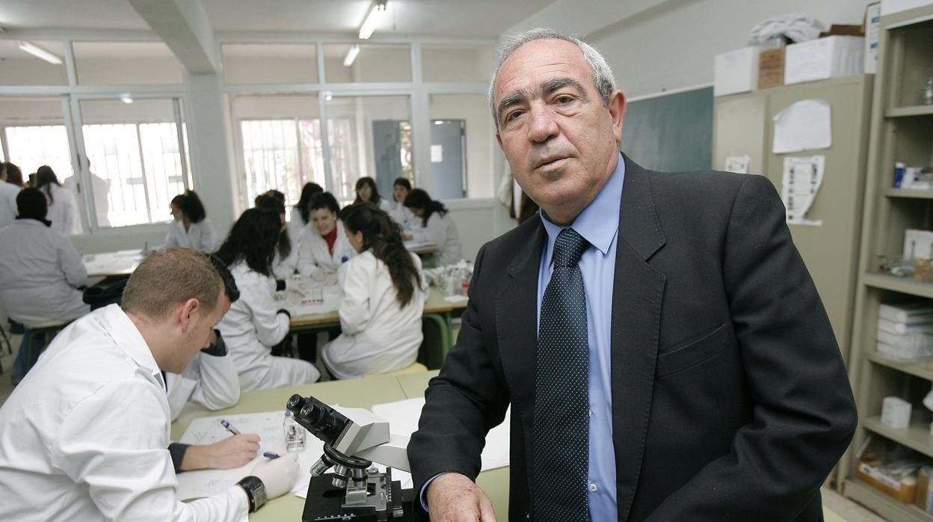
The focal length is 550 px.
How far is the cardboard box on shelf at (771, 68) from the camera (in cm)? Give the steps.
Opposite edges: (772, 48), (770, 88)
Physical size ≈ 20.7 cm
Size in pixels = √((772 − 770)² + (88 − 48)²) = 40 px
Depth = focal length × physical size ÷ size in pixels = 550 × 20.7 ÷ 40 = 284.6 cm
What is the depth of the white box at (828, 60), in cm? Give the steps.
Opposite edges: (784, 64), (864, 52)
Physical size ≈ 37.7 cm
Size in pixels = √((864 − 784)² + (64 − 52)²) = 81 px
Depth = focal length × physical size ÷ size in pixels = 550 × 37.7 ÷ 81 = 256.0 cm
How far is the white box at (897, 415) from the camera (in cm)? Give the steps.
Opposite edges: (895, 396), (895, 429)
Physical size ≈ 15.1 cm
Size in pixels = 429 − 396 = 33 px
Depth = focal length × physical size ÷ size in pixels = 550 × 15.1 ÷ 33 = 251.7 cm
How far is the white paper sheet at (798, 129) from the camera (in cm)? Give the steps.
Opposite edges: (773, 126), (831, 126)
Physical size ≈ 28.3 cm
Size in pixels = 831 − 773 = 58 px
Depth = focal length × physical size ÷ size in pixels = 550 × 28.3 ÷ 58 = 268.4 cm
